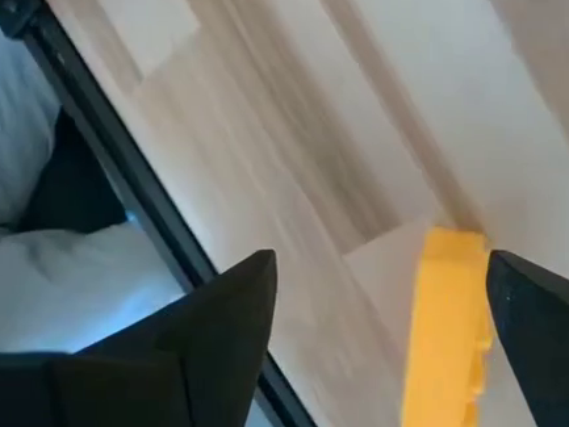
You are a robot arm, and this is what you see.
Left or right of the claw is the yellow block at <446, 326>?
right
